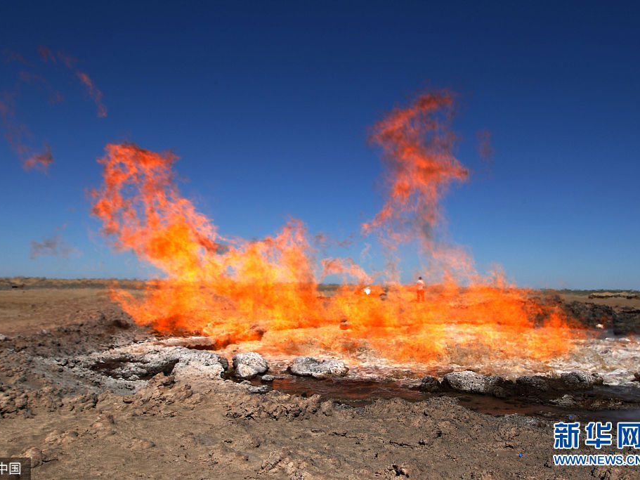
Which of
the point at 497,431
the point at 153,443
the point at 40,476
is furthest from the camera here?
the point at 497,431

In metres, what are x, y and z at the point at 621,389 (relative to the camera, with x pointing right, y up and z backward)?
(7.42, -3.70, -10.11)

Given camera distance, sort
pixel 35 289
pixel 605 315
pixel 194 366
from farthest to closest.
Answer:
pixel 35 289 > pixel 605 315 > pixel 194 366

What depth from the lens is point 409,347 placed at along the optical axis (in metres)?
13.6

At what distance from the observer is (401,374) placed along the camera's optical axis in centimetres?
1129

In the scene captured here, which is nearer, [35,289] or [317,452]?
[317,452]

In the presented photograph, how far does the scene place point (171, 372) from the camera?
36.7 feet

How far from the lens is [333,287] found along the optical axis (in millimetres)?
64191

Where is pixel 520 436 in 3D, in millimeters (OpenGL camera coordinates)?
(3095, -3058, -6292)

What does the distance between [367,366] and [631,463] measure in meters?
7.14

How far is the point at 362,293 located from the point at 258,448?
1640 centimetres

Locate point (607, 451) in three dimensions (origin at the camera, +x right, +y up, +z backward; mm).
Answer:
(4104, -3035, -5860)

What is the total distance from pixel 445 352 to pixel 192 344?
30.5 feet

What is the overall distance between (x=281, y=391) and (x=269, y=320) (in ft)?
35.3

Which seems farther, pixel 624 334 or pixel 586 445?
pixel 624 334

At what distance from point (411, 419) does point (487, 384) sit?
3.88 m

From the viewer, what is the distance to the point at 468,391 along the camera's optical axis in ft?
31.8

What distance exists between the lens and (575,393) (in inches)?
386

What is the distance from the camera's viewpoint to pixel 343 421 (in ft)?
22.4

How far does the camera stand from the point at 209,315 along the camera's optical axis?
20.8 m

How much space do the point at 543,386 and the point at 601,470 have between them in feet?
17.5

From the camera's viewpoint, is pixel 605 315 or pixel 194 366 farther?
pixel 605 315

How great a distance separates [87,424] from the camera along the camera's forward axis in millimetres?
5759
